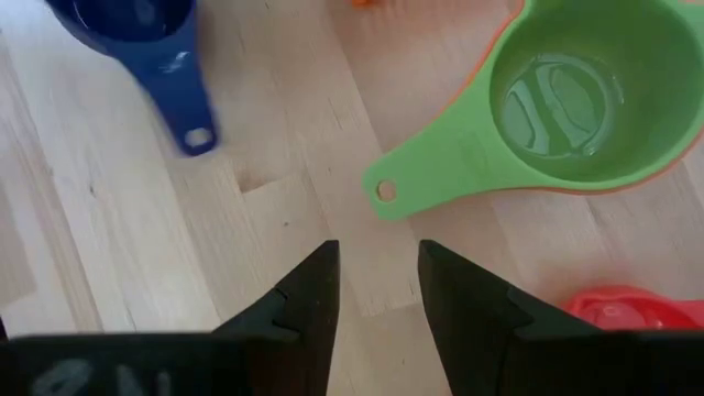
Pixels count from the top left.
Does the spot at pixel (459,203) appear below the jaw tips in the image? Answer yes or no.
No
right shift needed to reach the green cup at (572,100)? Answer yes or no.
Yes
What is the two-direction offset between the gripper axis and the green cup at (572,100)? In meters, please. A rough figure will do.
Right by 0.10 m; up by 0.04 m
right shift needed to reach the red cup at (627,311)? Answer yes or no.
Yes
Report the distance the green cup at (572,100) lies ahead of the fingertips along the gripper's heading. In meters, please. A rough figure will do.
0.09 m
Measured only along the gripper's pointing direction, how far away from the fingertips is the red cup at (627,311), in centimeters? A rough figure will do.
4 cm
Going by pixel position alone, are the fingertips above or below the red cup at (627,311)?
Above
